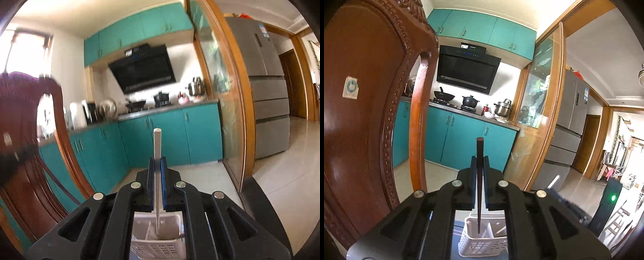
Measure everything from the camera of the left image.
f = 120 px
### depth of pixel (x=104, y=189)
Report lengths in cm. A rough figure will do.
110 cm

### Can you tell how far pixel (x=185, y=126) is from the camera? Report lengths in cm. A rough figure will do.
139 cm

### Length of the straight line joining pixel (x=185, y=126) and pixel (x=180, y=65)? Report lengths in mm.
1025 mm

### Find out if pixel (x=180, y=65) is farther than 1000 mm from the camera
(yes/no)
yes

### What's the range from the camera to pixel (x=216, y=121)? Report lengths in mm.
1294 mm

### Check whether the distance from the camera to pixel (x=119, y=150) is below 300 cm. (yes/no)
yes

